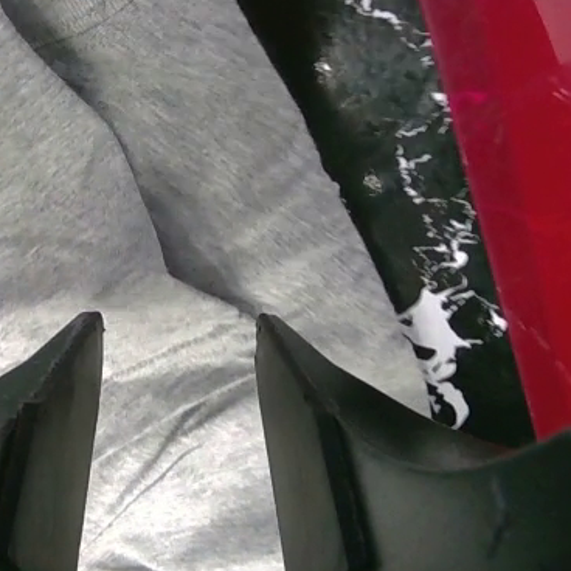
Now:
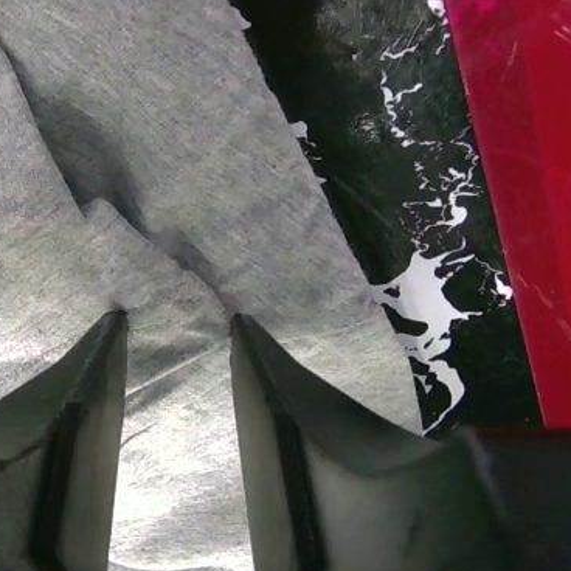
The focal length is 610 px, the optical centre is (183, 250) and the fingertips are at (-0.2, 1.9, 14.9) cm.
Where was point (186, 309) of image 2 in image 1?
[240, 340]
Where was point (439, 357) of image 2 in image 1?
[446, 380]
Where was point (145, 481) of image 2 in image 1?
[190, 494]
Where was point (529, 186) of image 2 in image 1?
[518, 236]
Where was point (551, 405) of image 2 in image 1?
[542, 424]
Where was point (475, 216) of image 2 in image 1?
[474, 259]
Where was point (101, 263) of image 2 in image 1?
[174, 301]
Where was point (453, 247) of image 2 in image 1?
[456, 284]
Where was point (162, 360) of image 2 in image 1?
[215, 381]
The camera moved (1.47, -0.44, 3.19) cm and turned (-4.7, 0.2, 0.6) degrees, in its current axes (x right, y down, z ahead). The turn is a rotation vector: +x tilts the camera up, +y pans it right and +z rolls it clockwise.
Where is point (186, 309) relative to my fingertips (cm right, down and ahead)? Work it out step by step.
In image 1: (240, 340)
Lens distortion: small
Corrected for the turn = (240, 340) rotated by (4.7, -0.2, -0.6) degrees = (238, 289)
Shift in x = 238 - 186 = 52 px
Pixels from centre = 238 - 183 = 55 px
Depth = (focal length * move right - pixels from centre * move ahead) / shift = (610 * 1.47 - 55 * 3.19) / 52 = (896.7 - 175.45) / 52 = 721.25 / 52 = 13.9 cm
Right of the camera = (x - centre x) * depth / focal length = (186 - 183) * 13.9 / 610 = 0.1 cm
Down from the camera = (y - centre y) * depth / focal length = (309 - 250) * 13.9 / 610 = 1.3 cm
From the fingertips = (right, down, depth) - fingertips = (0.1, 1.3, 13.9) - (-0.2, 1.9, 14.9) = (0.3, -0.6, -1.0) cm
If I closed now, would that point be between the fingertips? maybe
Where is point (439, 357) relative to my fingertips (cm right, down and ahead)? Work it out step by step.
In image 1: (446, 380)
Lens distortion: small
Corrected for the turn = (446, 380) rotated by (4.7, -0.2, -0.6) degrees = (441, 326)
Shift in y = 326 - 357 = -31 px
Pixels from centre = 326 - 250 = 76 px
Depth = (focal length * move down - pixels from centre * move ahead) / shift = (610 * (-0.44) - 76 * 3.19) / (-31) = (-268.4 - 242.44) / (-31) = -510.84 / (-31) = 16.5 cm
Right of the camera = (x - centre x) * depth / focal length = (439 - 183) * 16.5 / 610 = 6.9 cm
Down from the camera = (y - centre y) * depth / focal length = (357 - 250) * 16.5 / 610 = 2.9 cm
From the fingertips = (right, down, depth) - fingertips = (6.9, 2.9, 16.5) - (-0.2, 1.9, 14.9) = (7.1, 1.0, 1.6) cm
If I closed now, would that point be between the fingertips? no
